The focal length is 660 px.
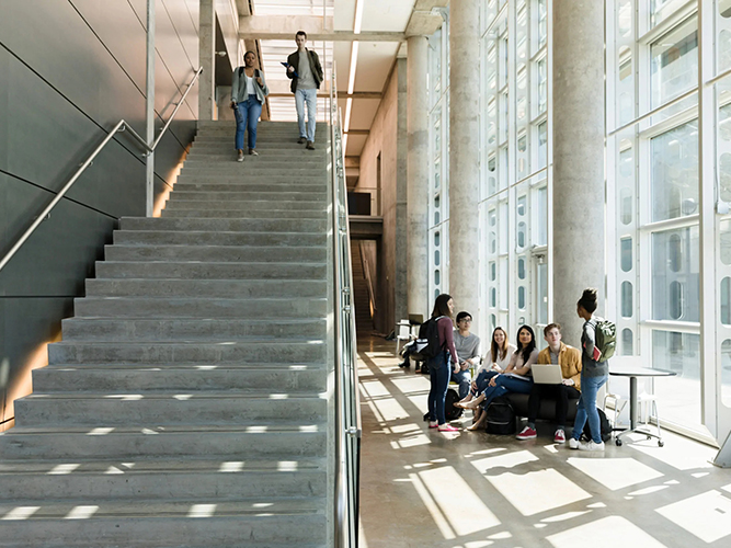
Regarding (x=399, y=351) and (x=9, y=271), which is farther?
(x=399, y=351)

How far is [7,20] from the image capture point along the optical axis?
13.3 feet

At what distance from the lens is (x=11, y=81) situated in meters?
4.10

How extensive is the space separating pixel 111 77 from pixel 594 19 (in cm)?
518

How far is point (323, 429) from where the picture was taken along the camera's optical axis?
4077 millimetres

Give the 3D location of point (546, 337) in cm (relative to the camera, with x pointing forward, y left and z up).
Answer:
(705, -193, -67)

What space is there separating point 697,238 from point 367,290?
22904mm

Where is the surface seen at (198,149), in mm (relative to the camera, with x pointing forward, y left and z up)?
(9554, 2396, 1789)

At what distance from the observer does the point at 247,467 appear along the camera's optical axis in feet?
12.4

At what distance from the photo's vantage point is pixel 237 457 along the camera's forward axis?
3.94 metres

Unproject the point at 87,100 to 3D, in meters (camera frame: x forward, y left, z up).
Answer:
(5.41, 2.26, 1.41)

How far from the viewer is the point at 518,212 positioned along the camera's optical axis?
464 inches

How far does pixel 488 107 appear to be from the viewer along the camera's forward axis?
14.0 m

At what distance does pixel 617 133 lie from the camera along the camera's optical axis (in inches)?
321

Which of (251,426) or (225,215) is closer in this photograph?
(251,426)

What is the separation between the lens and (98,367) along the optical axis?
4584 mm

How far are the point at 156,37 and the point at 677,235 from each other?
20.7ft

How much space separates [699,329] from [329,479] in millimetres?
4220

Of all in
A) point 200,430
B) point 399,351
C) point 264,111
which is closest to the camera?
point 200,430

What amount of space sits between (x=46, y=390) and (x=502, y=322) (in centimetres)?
985

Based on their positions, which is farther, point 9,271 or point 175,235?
point 175,235

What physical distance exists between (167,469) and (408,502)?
6.34 feet

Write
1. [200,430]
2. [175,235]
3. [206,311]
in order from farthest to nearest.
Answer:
[175,235]
[206,311]
[200,430]
